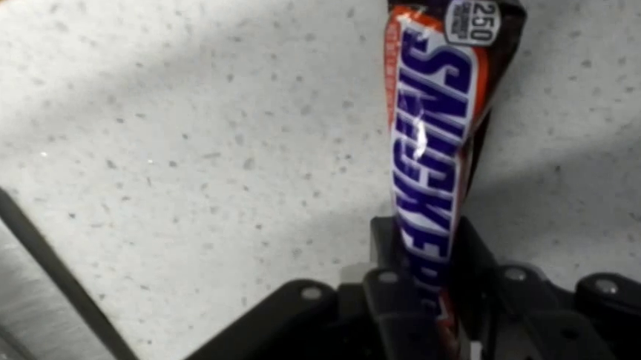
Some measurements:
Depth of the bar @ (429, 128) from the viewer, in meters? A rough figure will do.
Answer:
0.13 m
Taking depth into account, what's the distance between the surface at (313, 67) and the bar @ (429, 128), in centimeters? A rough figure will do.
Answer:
5 cm
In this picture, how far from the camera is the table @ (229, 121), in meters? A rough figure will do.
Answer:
0.17 m
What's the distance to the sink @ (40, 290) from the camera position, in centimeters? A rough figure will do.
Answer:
19 cm
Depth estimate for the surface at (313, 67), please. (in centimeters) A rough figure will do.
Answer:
17 cm
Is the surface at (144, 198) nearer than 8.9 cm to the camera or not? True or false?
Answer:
False
